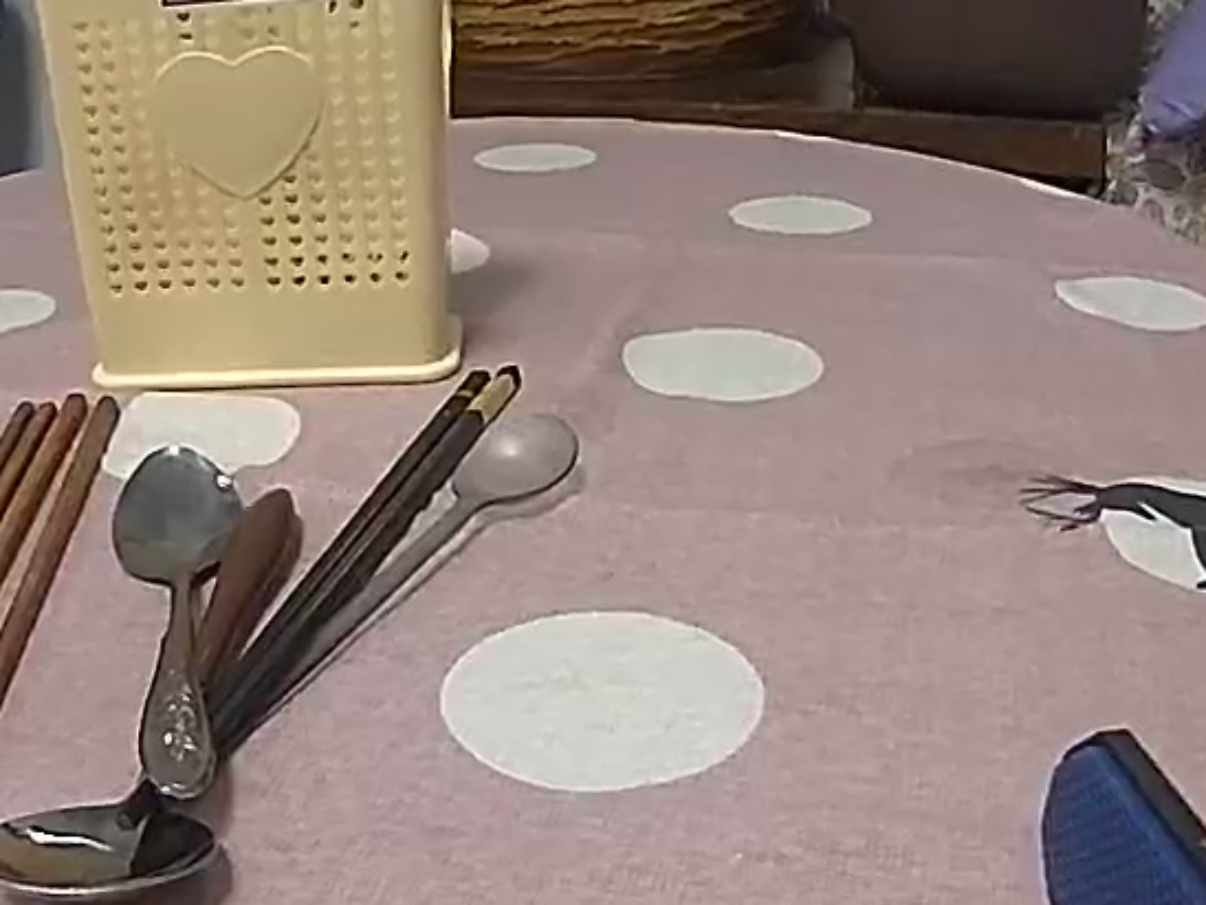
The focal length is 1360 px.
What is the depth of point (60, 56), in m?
0.427
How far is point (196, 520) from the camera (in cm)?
35.5
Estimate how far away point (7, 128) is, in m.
1.154
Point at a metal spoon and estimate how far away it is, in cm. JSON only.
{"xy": [181, 505], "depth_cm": 36.0}
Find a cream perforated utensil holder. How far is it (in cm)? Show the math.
Location: (243, 89)
Edges: (63, 169), (444, 149)
Size in the image = √((444 − 63)² + (169 − 149)²) = 382 px
Physical size ≈ 13.1 cm
Distance from the camera = focal length × physical size / size in the image = 1360 × 13.1 / 382 = 46.6 cm
